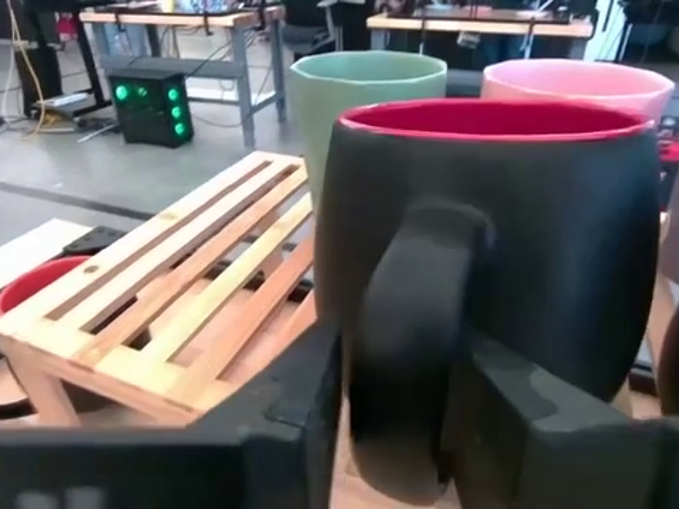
Input: How far into the scene is the surface at 183,289, counting from the camera in cm?
Output: Close to 25.0 cm.
Input: Roughly how far is the surface at 183,289 from the surface at 268,106 in the actual scene in cm?
Output: It comes to 389.0 cm.
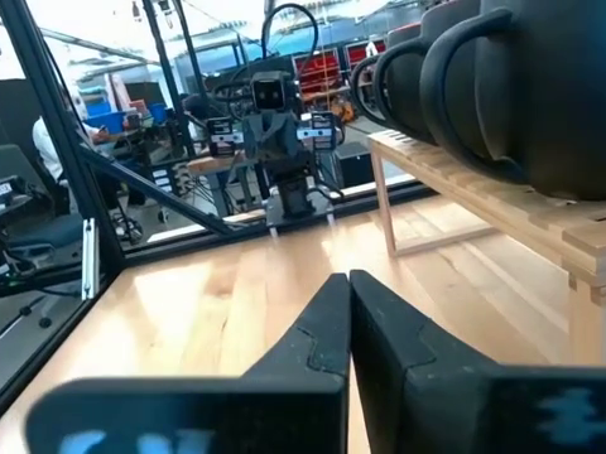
Input: How far into the scene is the surface at 148,276, counting from the camera in cm?
Output: Close to 70.2 cm.
Input: Roughly how far is the surface at 456,191 from the surface at 148,276 in the actual scene in cm?
Output: It comes to 57.7 cm.
